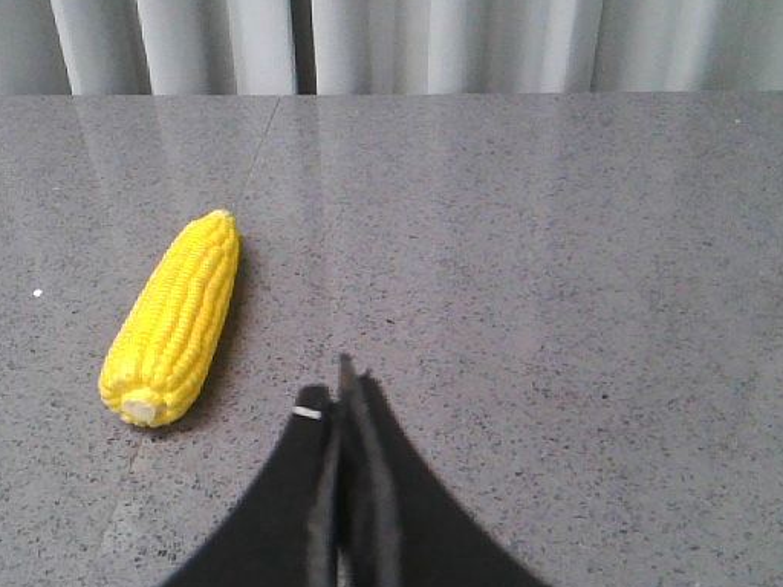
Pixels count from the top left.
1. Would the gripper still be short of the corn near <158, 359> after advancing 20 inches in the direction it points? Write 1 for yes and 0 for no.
0
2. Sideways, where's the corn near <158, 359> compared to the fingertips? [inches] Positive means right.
-3.5
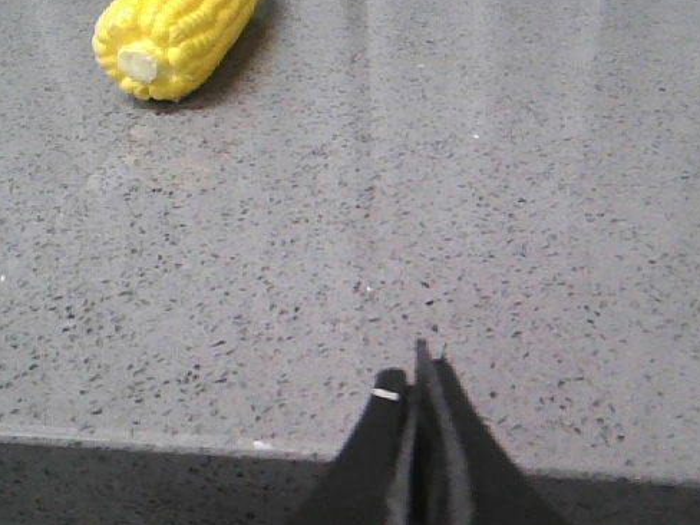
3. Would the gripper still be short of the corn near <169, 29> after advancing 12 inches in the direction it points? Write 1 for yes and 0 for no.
0
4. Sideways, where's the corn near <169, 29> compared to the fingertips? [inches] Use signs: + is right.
-4.1
